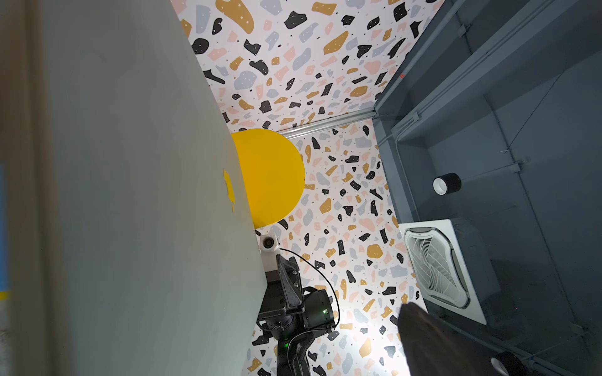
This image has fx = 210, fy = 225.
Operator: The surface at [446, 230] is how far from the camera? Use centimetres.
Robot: 184 centimetres
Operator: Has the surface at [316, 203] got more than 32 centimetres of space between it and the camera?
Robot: Yes
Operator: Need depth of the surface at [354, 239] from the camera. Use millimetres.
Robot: 798 millimetres
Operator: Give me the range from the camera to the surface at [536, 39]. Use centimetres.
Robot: 135 centimetres
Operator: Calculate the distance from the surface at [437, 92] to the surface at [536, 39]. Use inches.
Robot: 25 inches
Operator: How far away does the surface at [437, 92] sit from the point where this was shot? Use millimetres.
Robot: 1943 millimetres
